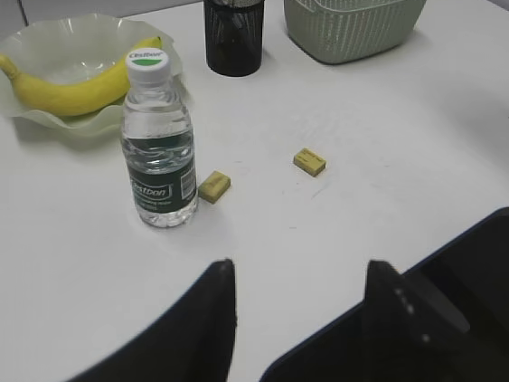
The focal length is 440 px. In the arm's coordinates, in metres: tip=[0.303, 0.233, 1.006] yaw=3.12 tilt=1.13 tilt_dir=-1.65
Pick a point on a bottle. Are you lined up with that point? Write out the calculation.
Bottle: at (157, 129)
Going straight down, the gripper lands: below the picture
Error right in the picture ~ -0.092 m
Error up in the picture ~ 0.205 m
Picture right, in the arm's axes = (cos(yaw), sin(yaw)) = (cos(3.12), sin(3.12)) = (-1.000, 0.022)
Picture up, in the arm's axes = (-sin(yaw), cos(yaw)) = (-0.022, -1.000)
Move = error right * picture right + error up * picture up = -0.092 * (-1.000, 0.022) + 0.205 * (-0.022, -1.000) = (0.087, -0.207) m
New position = tip + move = (0.303, 0.233) + (0.087, -0.207) = (0.390, 0.026) m
Length of the move = sqrt(0.087**2 + (-0.207)**2) = 0.225 m
Lined up (within 0.02 m)? 0.225 >= 0.02, so no
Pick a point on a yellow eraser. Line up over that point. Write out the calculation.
Yellow eraser: at (306, 159)
Going straight down, the gripper lands: below the picture
Error right in the picture ~ 0.042 m
Error up in the picture ~ 0.293 m
Picture right, in the arm's axes = (cos(yaw), sin(yaw)) = (cos(3.12), sin(3.12)) = (-1.000, 0.022)
Picture up, in the arm's axes = (-sin(yaw), cos(yaw)) = (-0.022, -1.000)
Move = error right * picture right + error up * picture up = 0.042 * (-1.000, 0.022) + 0.293 * (-0.022, -1.000) = (-0.048, -0.292) m
New position = tip + move = (0.303, 0.233) + (-0.048, -0.292) = (0.255, -0.059) m
Length of the move = sqrt((-0.048)**2 + (-0.292)**2) = 0.296 m
Lined up before moving (within 0.02 m)? 0.296 >= 0.02, so no
